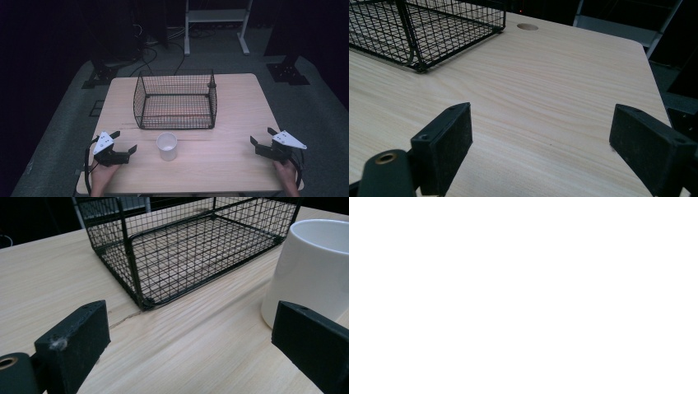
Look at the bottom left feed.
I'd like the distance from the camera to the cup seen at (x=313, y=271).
13.4 cm
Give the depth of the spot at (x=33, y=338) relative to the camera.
19.3 cm
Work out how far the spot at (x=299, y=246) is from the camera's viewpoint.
13.7 cm
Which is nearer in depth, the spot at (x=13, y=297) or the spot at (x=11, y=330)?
the spot at (x=11, y=330)
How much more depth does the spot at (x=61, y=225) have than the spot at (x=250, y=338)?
144.0 cm
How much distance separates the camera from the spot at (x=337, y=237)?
16.7 cm
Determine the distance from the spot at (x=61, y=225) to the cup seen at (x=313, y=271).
198.1 cm
